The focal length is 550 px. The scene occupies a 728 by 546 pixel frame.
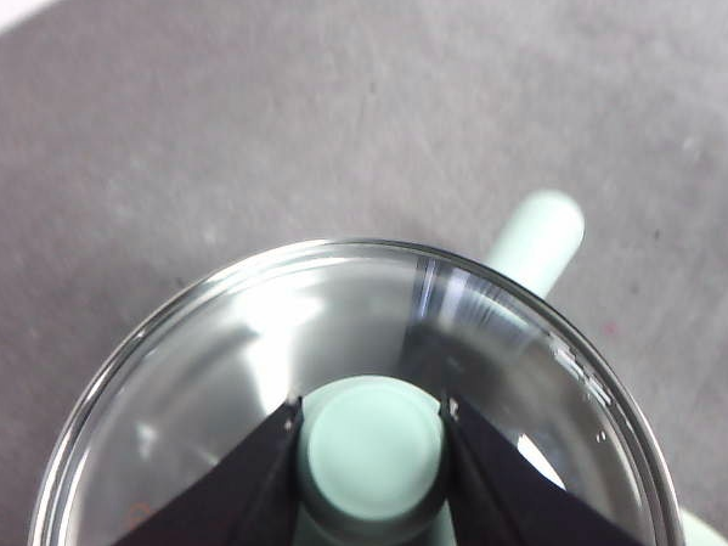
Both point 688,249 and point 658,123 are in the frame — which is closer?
point 688,249

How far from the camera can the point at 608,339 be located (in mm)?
340

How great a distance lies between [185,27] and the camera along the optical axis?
19.01 inches

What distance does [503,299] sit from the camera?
167 millimetres

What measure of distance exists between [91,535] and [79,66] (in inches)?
16.57

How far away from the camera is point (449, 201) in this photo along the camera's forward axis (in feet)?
1.29

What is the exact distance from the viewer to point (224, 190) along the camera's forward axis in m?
0.39

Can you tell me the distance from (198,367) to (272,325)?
0.02 meters

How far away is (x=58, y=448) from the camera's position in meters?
0.14

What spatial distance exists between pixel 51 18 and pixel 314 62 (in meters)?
0.23

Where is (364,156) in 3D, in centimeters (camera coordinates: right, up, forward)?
(0.0, 8.7, 41.4)

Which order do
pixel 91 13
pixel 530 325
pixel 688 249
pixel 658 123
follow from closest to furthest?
pixel 530 325 → pixel 688 249 → pixel 658 123 → pixel 91 13

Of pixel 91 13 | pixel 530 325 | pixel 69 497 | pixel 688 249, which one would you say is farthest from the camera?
pixel 91 13

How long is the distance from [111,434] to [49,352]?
20.8cm

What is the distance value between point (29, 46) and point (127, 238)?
0.23m

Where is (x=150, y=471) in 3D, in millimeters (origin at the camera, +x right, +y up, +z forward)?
(-56, -52, 145)

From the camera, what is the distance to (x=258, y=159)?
15.98 inches

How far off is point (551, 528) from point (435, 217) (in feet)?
1.06

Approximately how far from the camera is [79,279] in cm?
34.7

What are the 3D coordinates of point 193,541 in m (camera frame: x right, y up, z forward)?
(-0.022, -0.035, 0.072)

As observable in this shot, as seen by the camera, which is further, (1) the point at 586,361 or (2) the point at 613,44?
(2) the point at 613,44

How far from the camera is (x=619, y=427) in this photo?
148 mm

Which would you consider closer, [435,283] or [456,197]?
[435,283]
